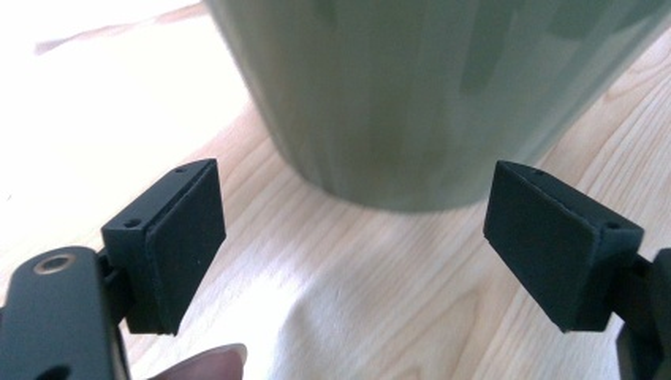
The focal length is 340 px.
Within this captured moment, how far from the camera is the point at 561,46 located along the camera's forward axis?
0.273 ft

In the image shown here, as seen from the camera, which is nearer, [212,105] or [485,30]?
[485,30]

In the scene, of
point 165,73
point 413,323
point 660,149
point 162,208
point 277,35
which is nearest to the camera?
point 162,208

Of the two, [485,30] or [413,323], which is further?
[413,323]

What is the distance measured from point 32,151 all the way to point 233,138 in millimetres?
121

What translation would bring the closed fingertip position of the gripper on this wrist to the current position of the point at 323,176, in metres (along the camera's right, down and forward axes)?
(-0.010, -0.002, 0.050)

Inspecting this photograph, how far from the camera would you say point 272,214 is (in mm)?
168

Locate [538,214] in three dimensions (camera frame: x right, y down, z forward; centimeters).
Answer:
(4.8, 0.6, 8.1)

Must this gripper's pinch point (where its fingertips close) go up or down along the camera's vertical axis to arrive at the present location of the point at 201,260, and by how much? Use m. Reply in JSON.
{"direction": "down", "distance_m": 0.023}

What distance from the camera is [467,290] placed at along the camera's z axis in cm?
14.3

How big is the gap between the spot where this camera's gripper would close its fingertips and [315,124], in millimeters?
27

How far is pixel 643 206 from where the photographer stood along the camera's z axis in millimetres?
156

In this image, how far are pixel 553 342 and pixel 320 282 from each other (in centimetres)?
9.4

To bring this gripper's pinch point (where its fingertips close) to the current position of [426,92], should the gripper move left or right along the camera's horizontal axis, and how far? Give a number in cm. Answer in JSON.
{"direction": "right", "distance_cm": 2.0}

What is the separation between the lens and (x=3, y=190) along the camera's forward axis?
188mm

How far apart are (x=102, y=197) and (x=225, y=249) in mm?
79

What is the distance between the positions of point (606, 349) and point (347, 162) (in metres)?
0.12

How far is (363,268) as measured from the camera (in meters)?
0.15

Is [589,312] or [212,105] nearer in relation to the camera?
[589,312]

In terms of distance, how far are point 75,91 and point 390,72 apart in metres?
0.24

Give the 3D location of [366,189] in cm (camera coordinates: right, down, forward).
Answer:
(1.3, 0.0, 15.1)

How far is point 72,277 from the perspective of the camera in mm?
60

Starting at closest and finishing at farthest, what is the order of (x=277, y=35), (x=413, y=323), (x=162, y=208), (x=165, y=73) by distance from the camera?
(x=162, y=208)
(x=277, y=35)
(x=413, y=323)
(x=165, y=73)

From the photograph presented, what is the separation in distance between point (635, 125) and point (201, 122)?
9.44 inches

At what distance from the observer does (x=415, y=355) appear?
0.13 m

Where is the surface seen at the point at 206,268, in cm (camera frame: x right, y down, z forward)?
(-3.4, 2.1, 9.0)

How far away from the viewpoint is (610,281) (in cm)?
6.9
